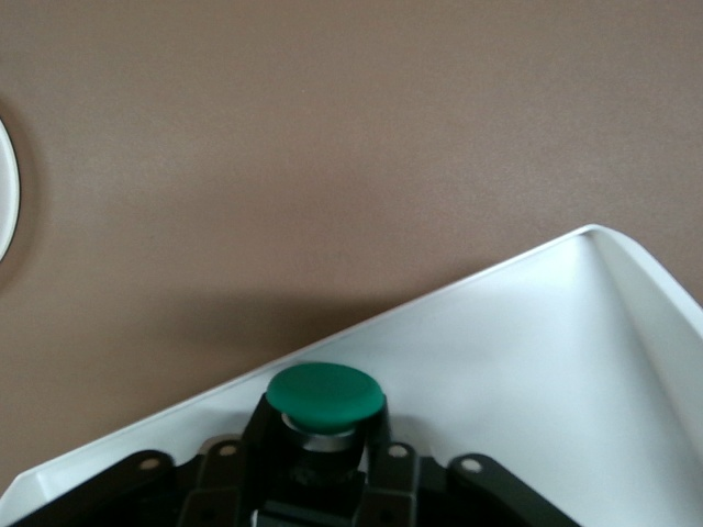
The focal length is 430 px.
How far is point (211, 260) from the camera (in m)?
0.25
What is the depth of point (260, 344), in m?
0.25
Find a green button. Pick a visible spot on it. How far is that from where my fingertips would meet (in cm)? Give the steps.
Where the fingertips would meet: pixel (326, 419), depth ~ 16.4 cm
Green button: pixel (323, 395), depth ~ 14.0 cm
Forward = object depth - fingertip depth = 14.0 - 16.4 = -2.4 cm
Right of the fingertips ~ 0.1 cm
Down from the fingertips ~ -1.7 cm
Straight-line distance = sqrt(forward**2 + right**2 + down**2) = sqrt((-2.4)**2 + 0.1**2 + (-1.7)**2) = 2.9 cm
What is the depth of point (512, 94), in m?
0.22
